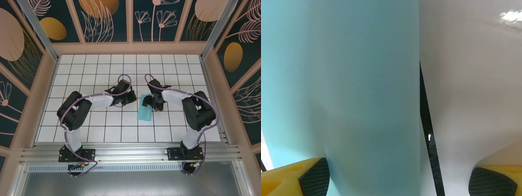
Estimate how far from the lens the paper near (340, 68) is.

0.075 metres

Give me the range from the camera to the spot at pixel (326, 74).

0.078 metres

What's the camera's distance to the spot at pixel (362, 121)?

0.080 metres

